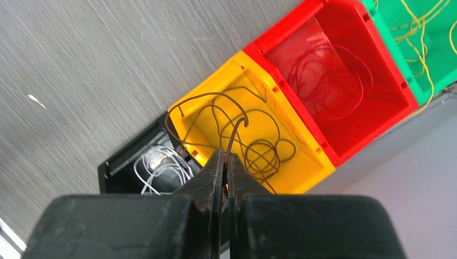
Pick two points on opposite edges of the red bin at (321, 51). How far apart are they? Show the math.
Real size ≈ 12.0 cm
Edges: (293, 107), (381, 38)
Apparent size = √((381 - 293)² + (107 - 38)²) = 112 px
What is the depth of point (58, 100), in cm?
31.3
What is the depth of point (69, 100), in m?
0.314
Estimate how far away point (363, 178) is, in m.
0.345
